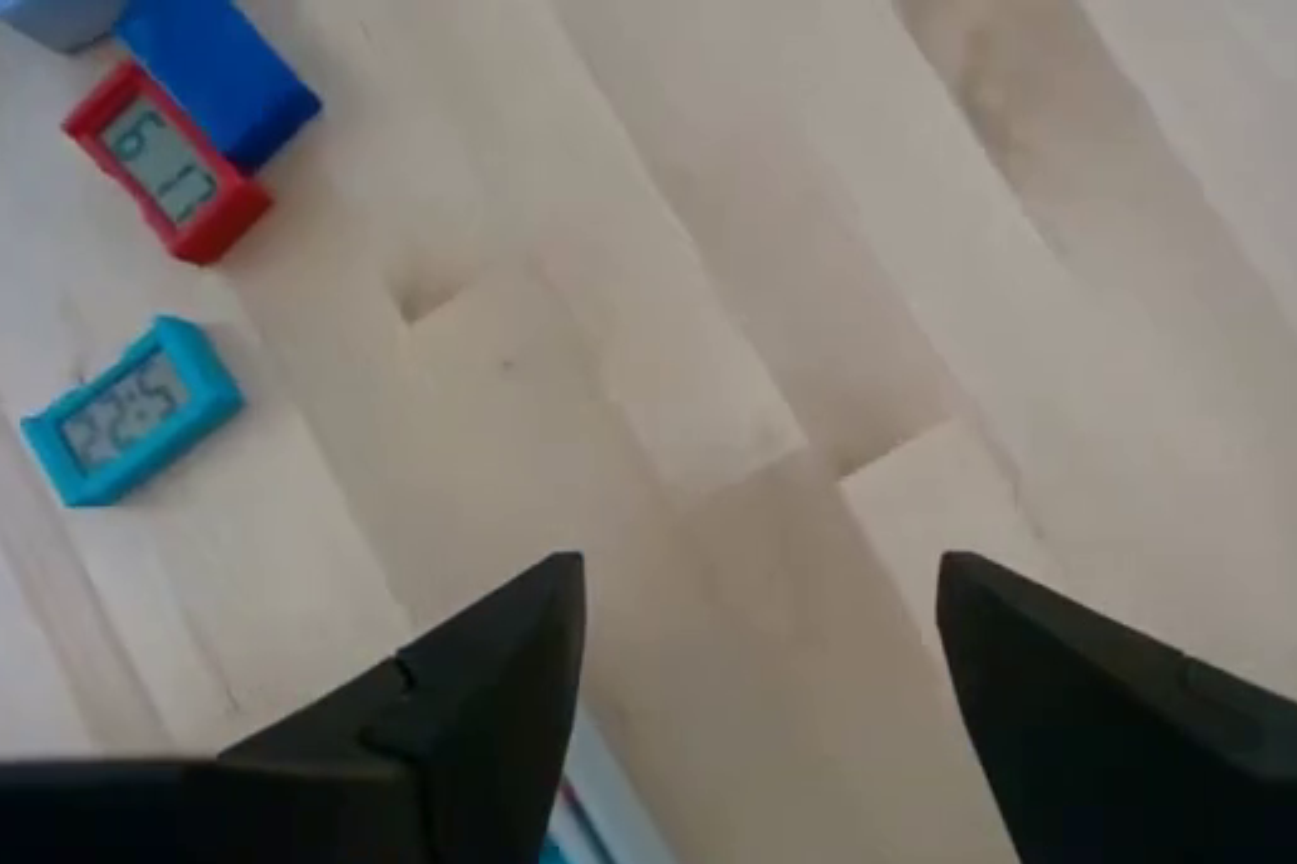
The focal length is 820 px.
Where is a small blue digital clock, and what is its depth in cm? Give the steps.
Position in the image: (127, 424)
Edge pixels: (50, 476), (213, 353)
Span in pixels = √((213 − 50)² + (476 − 353)²) = 204 px
Physical span ≈ 6.5 cm
Depth = focal length × physical span / span in pixels = 820 × 6.5 / 204 = 26.1 cm
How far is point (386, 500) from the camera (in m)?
0.270
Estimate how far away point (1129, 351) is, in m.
0.249
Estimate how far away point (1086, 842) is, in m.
0.075
